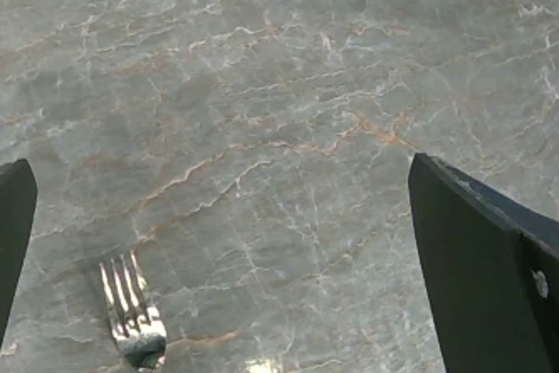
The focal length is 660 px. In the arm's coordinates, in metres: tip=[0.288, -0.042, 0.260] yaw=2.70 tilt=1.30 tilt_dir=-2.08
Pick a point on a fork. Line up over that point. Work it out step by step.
Fork: pixel (138, 328)
Where the gripper would land: (117, 297)
Error right in the picture ~ 0.012 m
Error up in the picture ~ -0.016 m
Picture right, in the arm's axes = (cos(yaw), sin(yaw)) = (cos(2.70), sin(2.70)) = (-0.904, 0.427)
Picture up, in the arm's axes = (-sin(yaw), cos(yaw)) = (-0.427, -0.904)
Move = error right * picture right + error up * picture up = 0.012 * (-0.904, 0.427) + (-0.016) * (-0.427, -0.904) = (-0.004, 0.020) m
New position = tip + move = (0.288, -0.042) + (-0.004, 0.020) = (0.284, -0.022) m
Distance to move = sqrt((-0.004)**2 + 0.020**2) = 0.02040 m
Lined up before moving (within 0.02 m)? 0.02040 >= 0.02, so no
